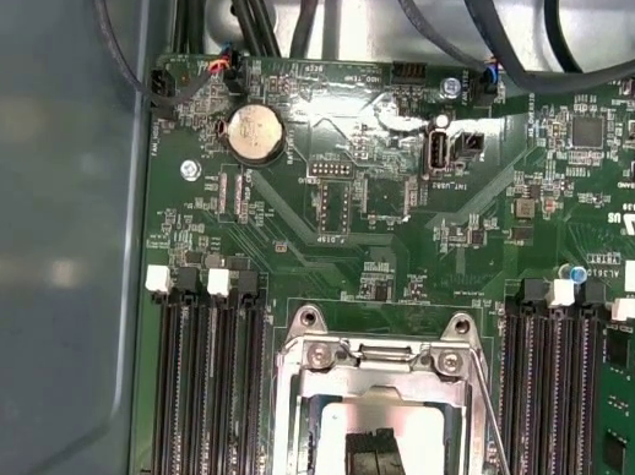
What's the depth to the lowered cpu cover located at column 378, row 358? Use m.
0.169 metres

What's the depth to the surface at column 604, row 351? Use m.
0.161 metres

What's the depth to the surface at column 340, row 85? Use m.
0.183 metres

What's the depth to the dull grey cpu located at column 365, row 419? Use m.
0.165 metres

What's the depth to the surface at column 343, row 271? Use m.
0.177 metres

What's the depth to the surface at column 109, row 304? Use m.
0.165 metres

